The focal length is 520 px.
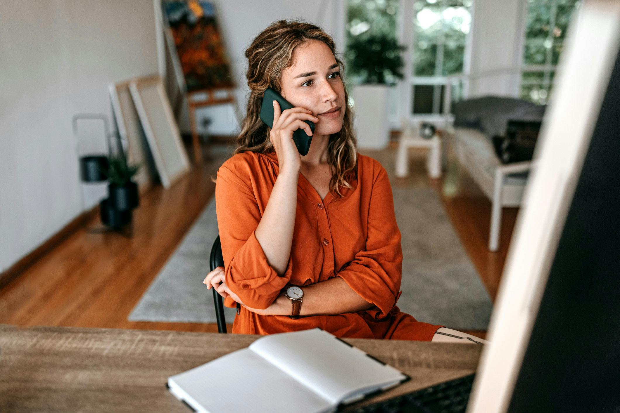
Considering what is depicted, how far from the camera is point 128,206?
3285mm

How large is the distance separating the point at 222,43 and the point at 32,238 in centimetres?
391

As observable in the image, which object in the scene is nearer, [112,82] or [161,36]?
[112,82]

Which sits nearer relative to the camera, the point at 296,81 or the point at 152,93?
the point at 296,81

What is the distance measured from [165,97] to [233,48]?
1.82 meters

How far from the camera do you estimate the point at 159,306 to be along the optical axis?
2.49 m

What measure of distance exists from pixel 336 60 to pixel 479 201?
10.3 feet

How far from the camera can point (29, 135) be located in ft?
9.45

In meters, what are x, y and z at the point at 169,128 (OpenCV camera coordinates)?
(-1.33, -0.74, 4.95)

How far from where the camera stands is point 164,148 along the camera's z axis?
187 inches

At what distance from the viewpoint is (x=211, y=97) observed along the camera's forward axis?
5.84 m

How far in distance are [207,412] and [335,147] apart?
893mm

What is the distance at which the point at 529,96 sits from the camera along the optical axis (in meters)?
6.73

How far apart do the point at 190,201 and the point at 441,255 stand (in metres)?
2.06

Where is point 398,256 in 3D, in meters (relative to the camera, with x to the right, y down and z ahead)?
(0.23, 0.13, 1.36)

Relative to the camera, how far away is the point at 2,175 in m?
2.63

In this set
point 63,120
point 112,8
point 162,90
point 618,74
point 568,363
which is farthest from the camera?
point 162,90

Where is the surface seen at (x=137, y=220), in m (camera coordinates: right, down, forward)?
(-1.24, 0.10, 3.74)

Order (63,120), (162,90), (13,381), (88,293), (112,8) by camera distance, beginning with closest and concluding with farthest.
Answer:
1. (13,381)
2. (88,293)
3. (63,120)
4. (112,8)
5. (162,90)

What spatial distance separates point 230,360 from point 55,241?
9.19 ft

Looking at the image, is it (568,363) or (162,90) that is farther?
(162,90)

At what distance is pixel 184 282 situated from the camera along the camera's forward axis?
2.77 meters

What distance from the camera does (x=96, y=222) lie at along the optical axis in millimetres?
3660
